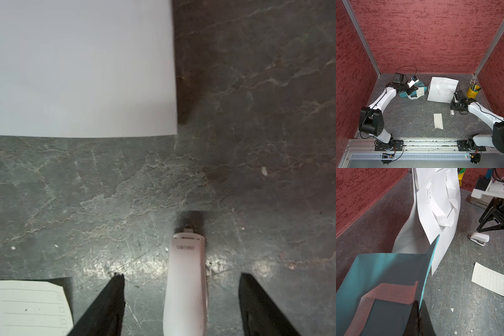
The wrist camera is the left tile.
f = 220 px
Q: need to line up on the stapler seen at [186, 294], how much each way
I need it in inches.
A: 0.1 to the right, 1.3 down
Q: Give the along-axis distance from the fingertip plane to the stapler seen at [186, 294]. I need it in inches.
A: 0.8
